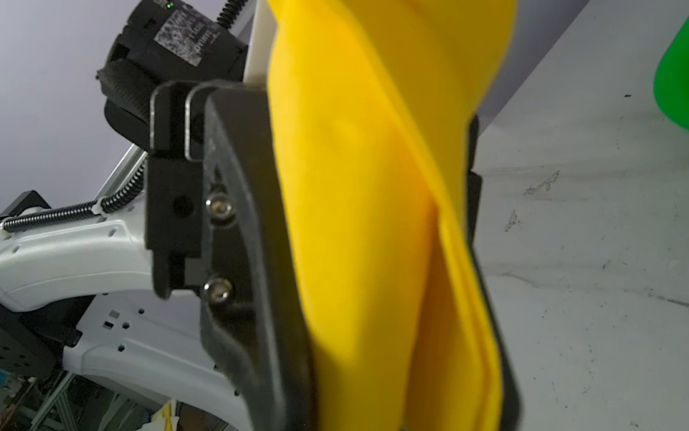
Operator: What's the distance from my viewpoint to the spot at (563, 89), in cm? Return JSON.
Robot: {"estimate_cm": 56.4}
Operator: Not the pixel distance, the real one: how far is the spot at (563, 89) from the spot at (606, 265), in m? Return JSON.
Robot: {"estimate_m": 0.265}
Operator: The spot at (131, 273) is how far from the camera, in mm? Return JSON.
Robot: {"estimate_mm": 288}
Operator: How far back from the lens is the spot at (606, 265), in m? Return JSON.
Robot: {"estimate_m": 0.402}
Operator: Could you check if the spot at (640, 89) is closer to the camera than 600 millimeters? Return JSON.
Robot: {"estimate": true}
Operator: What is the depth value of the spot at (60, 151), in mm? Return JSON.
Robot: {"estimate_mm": 589}
